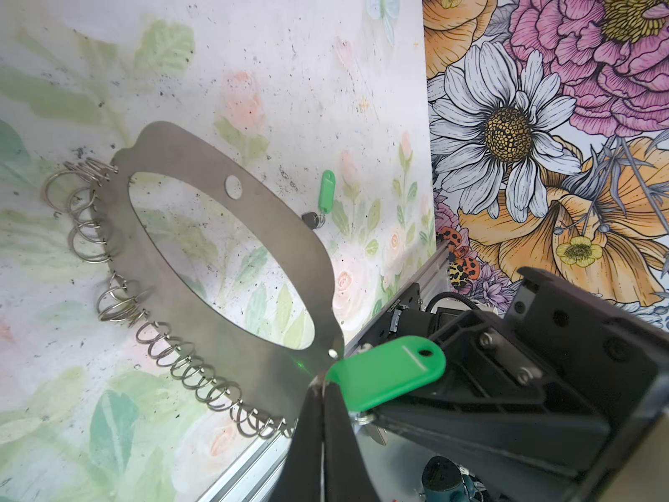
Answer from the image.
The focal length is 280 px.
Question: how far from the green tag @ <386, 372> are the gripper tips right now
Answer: 3 centimeters.

